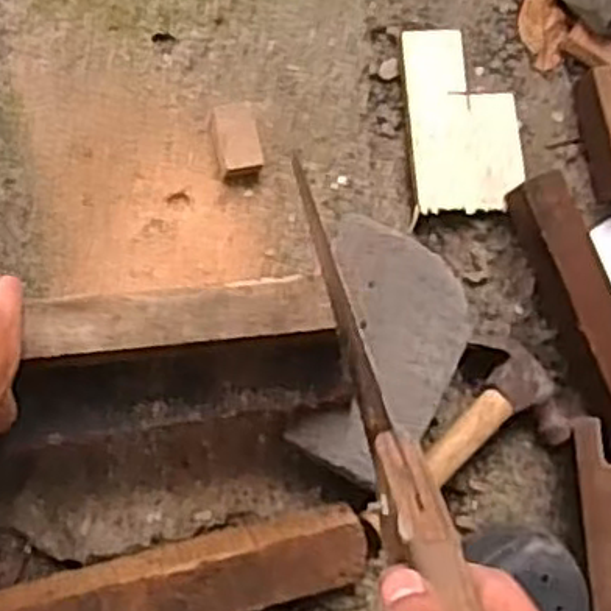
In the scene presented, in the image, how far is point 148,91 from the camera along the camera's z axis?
84.1cm

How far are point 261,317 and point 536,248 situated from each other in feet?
1.114

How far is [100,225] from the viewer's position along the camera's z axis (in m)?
0.816

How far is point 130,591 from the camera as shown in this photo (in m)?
0.730

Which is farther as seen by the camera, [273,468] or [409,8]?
[409,8]

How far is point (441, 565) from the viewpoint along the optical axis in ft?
1.207

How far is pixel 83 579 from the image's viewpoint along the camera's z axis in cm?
73.6

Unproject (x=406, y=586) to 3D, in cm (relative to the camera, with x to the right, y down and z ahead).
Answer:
(3.4, 10.0, 35.2)

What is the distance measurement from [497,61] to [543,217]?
0.582 feet

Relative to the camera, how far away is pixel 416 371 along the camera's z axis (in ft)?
2.522

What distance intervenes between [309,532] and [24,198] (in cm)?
37.6

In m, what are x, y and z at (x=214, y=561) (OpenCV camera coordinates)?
(-0.073, 0.198, 0.741)

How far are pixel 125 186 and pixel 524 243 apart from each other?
1.206 ft

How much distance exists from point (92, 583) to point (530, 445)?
40.3 centimetres

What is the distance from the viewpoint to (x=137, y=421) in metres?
0.700

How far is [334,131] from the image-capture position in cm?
86.9

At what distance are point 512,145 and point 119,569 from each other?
20.02 inches

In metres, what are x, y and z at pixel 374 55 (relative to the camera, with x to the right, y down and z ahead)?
(0.066, -0.243, 0.896)

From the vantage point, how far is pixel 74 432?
695mm
